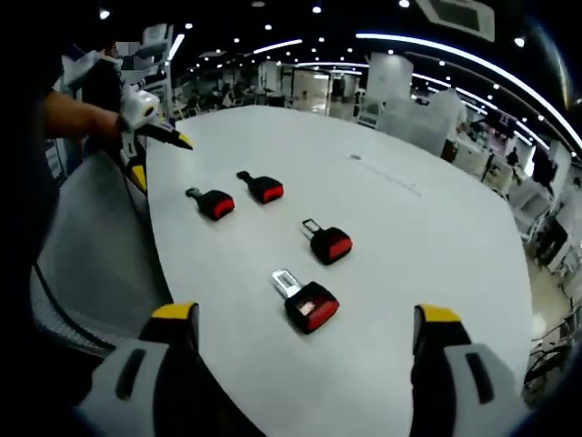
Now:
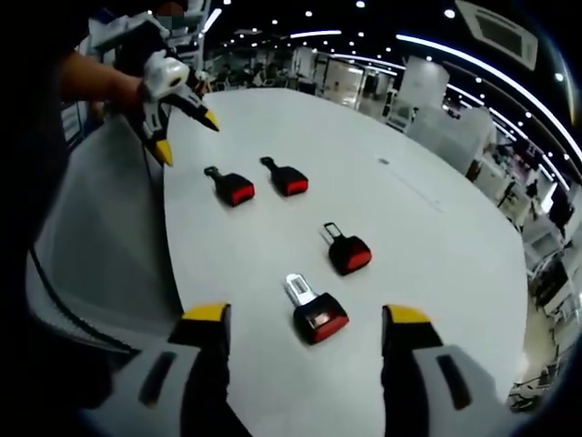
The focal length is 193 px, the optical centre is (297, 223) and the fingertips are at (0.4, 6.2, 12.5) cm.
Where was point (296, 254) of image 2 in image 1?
[279, 252]
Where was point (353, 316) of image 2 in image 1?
[343, 301]
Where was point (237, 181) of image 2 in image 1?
[217, 197]
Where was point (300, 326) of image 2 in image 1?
[293, 317]
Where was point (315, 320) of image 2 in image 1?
[304, 308]
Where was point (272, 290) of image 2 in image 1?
[260, 288]
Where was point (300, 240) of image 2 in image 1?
[282, 240]
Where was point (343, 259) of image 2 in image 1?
[324, 249]
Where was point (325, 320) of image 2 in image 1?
[312, 307]
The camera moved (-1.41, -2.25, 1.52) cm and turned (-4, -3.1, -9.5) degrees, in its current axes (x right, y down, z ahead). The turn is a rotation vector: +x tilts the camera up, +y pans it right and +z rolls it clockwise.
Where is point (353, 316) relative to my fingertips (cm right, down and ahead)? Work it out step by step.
Same point in image 1: (343, 301)
Lens distortion: too large to triangulate
Estimated depth: about 21.1 cm
Right of the camera: about 6.9 cm
Down from the camera: about 11.4 cm
Offset = (right, down, depth) - fingertips = (6.9, 11.4, 21.1) - (0.4, 6.2, 12.5) = (6.5, 5.2, 8.6) cm
Between the fingers? no
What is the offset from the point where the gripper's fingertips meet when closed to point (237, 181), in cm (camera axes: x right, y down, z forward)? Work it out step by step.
Same point in image 1: (217, 197)
Lens distortion: too large to triangulate
Estimated depth: about 31.9 cm
Right of the camera: about -10.3 cm
Down from the camera: about -7.4 cm
Offset = (right, down, depth) - fingertips = (-10.3, -7.4, 31.9) - (0.4, 6.2, 12.5) = (-10.7, -13.6, 19.4) cm
Between the fingers? no
